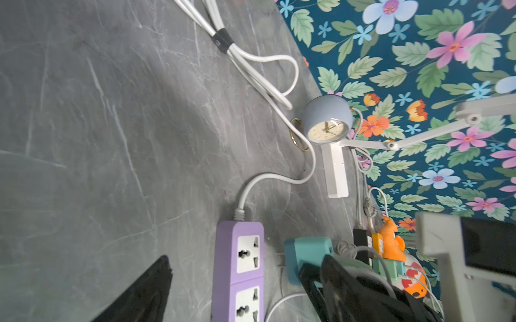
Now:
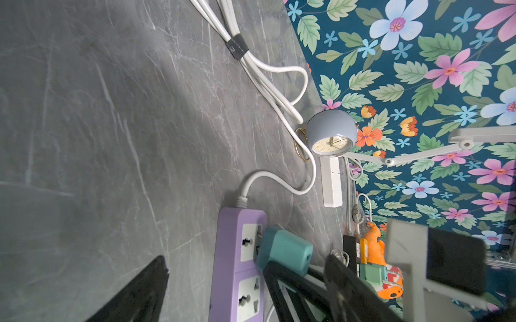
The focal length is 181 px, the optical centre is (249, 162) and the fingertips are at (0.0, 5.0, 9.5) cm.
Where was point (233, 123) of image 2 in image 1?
[222, 111]
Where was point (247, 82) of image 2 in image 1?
[236, 74]
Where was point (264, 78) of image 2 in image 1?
[250, 68]
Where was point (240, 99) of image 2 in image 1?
[228, 89]
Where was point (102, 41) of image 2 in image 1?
[93, 38]
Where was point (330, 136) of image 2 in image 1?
[324, 121]
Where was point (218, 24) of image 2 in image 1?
[202, 20]
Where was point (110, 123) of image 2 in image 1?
[100, 107]
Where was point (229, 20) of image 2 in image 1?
[213, 16]
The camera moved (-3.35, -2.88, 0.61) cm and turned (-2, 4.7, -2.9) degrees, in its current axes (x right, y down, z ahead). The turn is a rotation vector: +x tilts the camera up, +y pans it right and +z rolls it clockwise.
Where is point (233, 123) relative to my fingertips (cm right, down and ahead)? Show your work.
Match in image 1: (222, 111)
Lens distortion: small
With the camera's turn undone = (222, 111) rotated by (2, -4.7, 2.9) degrees = (209, 102)
Shift in x = 209 - 233 = -24 px
Pixels from centre = 209 - 249 = -40 px
Depth = (focal length * move right - pixels from centre * move ahead) / shift = (181 * (-3.35) - (-40) * 0.61) / (-24) = (-606.35 - (-24.4)) / (-24) = -581.95 / (-24) = 24.2 cm
Right of the camera: about -2.1 cm
Down from the camera: about -4.8 cm
From the fingertips = (right, down, depth) - fingertips = (-2.1, -4.8, 24.2) - (0.0, 5.0, 9.5) = (-2.1, -9.8, 14.7) cm
Between the fingers? no
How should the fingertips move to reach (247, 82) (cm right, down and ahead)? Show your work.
Match in image 1: (236, 74)
Lens distortion: small
With the camera's turn undone = (236, 74) rotated by (2, -4.7, 2.9) degrees = (225, 64)
Shift in x = 225 - 247 = -22 px
Pixels from centre = 225 - 249 = -24 px
Depth = (focal length * move right - pixels from centre * move ahead) / shift = (181 * (-3.35) - (-24) * 0.61) / (-22) = (-606.35 - (-14.64)) / (-22) = -591.71 / (-22) = 26.9 cm
Right of the camera: about -0.3 cm
Down from the camera: about -11.1 cm
From the fingertips = (right, down, depth) - fingertips = (-0.3, -11.1, 26.9) - (0.0, 5.0, 9.5) = (-0.3, -16.1, 17.4) cm
Between the fingers? no
